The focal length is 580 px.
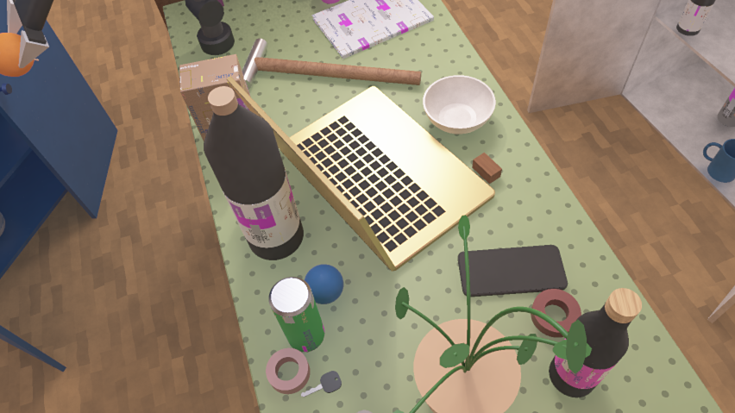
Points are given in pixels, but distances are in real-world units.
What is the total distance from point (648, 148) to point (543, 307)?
1243mm

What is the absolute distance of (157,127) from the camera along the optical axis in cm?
201.3

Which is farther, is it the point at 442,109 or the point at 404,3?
the point at 404,3

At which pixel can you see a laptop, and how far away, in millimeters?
(382, 174), 948 millimeters

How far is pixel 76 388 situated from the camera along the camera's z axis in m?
1.53

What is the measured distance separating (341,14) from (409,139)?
0.36m

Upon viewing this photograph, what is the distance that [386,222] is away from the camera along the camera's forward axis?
89.7 cm

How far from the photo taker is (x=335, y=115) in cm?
102.6

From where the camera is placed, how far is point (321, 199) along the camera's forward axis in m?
0.94

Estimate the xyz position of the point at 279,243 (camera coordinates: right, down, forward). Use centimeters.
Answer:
(-12.8, 5.4, 85.4)

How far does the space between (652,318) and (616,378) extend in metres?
0.10

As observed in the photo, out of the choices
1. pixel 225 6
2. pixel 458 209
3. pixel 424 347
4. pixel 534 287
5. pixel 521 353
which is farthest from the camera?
pixel 225 6

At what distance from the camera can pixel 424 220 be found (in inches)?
35.27

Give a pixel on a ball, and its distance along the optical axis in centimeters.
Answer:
(324, 283), 80.3 centimeters

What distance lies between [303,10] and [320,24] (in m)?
0.07

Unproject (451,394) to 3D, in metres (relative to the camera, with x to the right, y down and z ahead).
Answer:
(0.094, 0.210, 0.656)

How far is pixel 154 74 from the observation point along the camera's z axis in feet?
7.08

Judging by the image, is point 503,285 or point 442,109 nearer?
point 503,285

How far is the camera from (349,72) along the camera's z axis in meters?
1.07

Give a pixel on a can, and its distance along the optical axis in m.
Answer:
(297,313), 0.698 m
